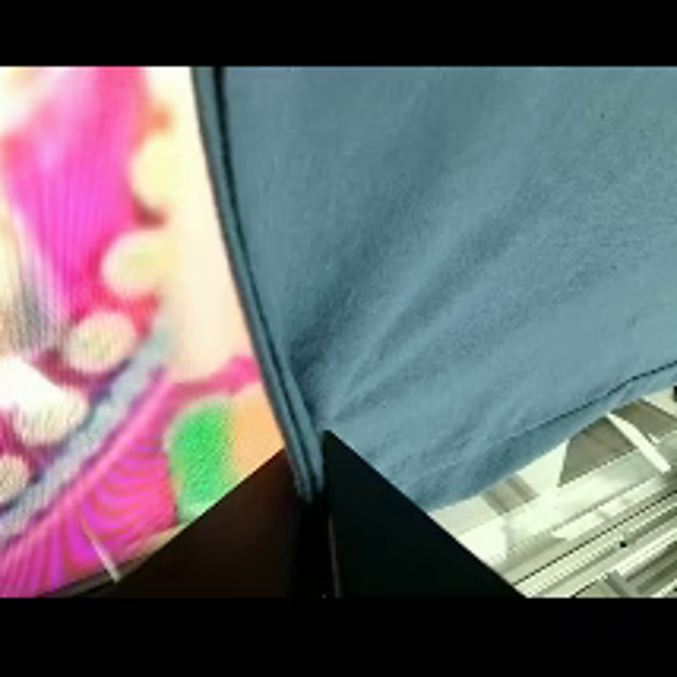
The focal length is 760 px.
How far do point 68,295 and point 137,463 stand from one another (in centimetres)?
5.4

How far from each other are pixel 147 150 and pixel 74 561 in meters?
0.108

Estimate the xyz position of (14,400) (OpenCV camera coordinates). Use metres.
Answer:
(-0.063, 0.012, 0.145)

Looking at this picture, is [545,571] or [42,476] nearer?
[42,476]

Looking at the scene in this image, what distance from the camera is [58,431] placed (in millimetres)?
156

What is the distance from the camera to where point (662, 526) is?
48.3 centimetres

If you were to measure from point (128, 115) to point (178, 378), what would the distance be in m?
0.063

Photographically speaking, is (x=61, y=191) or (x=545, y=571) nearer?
(x=61, y=191)

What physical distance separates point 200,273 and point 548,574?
0.335m

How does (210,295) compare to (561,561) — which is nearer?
(210,295)

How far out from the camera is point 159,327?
6.10 inches

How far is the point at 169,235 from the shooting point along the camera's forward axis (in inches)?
5.61

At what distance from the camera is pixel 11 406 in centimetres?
14.5

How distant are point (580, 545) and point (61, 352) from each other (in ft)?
1.207

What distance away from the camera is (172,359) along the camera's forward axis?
16.2 cm

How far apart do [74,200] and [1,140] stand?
0.62 inches

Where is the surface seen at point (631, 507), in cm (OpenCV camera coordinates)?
(16.9, 9.8, 44.5)

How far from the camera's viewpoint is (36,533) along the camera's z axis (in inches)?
6.72

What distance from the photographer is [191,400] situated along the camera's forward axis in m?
0.174

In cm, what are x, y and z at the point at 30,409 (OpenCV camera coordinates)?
(-6.1, 1.4, 14.8)

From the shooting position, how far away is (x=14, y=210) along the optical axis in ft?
0.398
